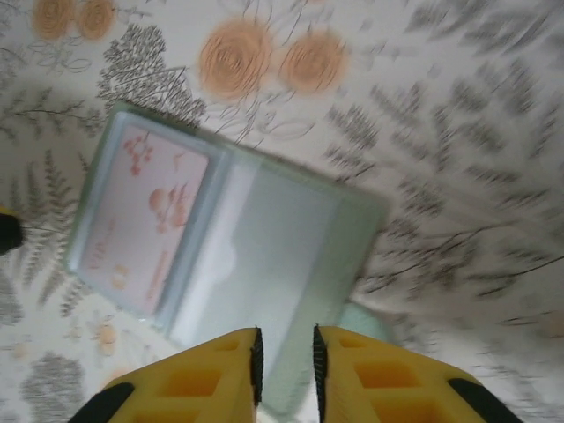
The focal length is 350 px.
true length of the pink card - 8.8cm
